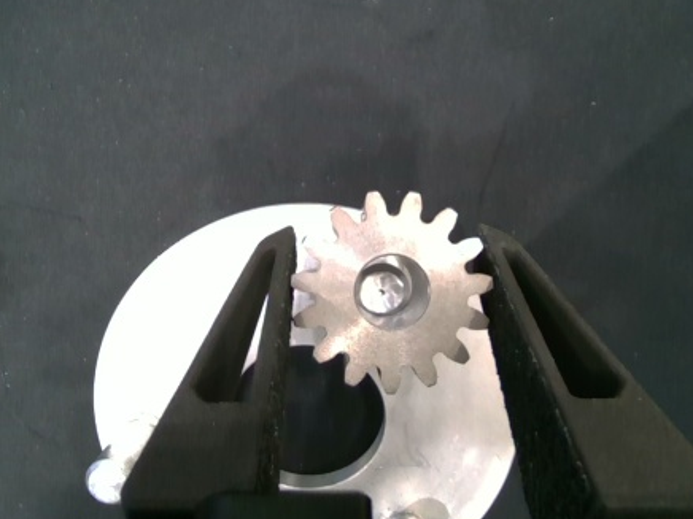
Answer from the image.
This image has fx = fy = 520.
(1) what depth is the short white cylindrical peg @ <387, 286> at
In mm, please.
Solution: 114 mm
(2) Which object, point <226, 157> or point <342, 315>, has more distance to the camera?
Solution: Point <226, 157>
(3) Say the depth of point <97, 307>. In mm, please.
Solution: 166 mm
